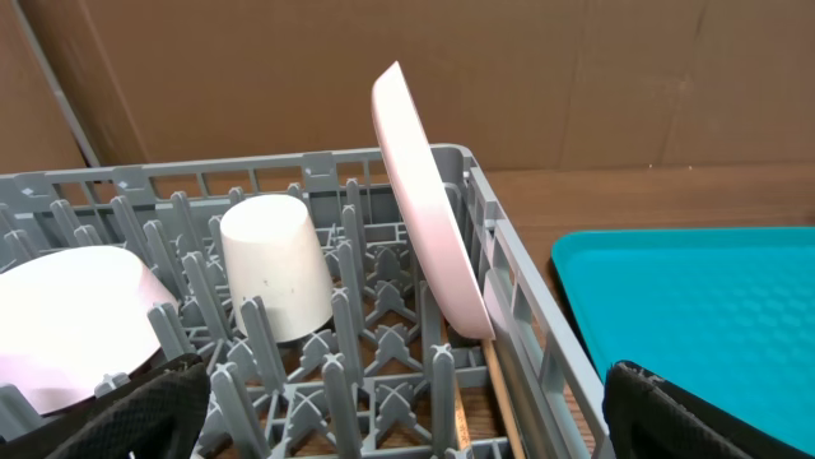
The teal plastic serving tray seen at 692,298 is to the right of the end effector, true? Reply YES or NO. YES
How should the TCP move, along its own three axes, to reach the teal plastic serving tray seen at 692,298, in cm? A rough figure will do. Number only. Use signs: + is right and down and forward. (24, 13, 22)
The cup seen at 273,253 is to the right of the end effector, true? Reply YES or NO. NO
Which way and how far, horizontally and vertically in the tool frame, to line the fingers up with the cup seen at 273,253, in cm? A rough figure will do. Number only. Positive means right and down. (-8, 5)
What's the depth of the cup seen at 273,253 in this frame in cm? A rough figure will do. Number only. 26
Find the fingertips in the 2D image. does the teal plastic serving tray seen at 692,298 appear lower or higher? higher
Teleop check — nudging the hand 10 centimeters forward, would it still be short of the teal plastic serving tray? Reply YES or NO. YES
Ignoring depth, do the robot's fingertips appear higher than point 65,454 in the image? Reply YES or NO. YES
